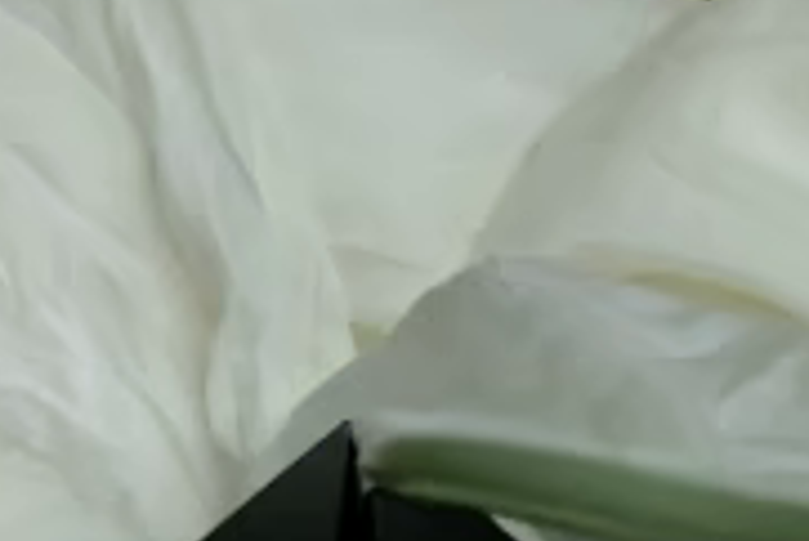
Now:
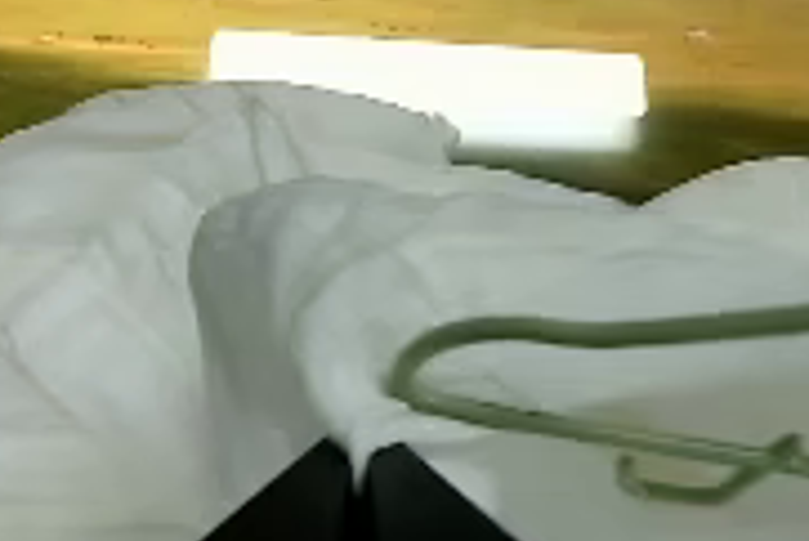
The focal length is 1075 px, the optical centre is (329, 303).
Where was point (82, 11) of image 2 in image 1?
out of view
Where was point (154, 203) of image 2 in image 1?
out of view
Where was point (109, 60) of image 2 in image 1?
out of view
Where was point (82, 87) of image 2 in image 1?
out of view
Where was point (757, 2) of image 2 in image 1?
out of view
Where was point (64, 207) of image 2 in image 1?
out of view
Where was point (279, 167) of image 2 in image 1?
out of view
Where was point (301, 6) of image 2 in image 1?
out of view
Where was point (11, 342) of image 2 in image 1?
out of view
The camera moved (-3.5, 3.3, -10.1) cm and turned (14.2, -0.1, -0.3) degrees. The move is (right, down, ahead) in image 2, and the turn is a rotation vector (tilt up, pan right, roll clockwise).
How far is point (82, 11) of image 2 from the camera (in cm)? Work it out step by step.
In image 1: out of view, so can't triangulate
Depth ~ 45.5 cm
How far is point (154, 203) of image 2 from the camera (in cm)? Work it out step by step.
In image 1: out of view, so can't triangulate
Depth ~ 39.8 cm
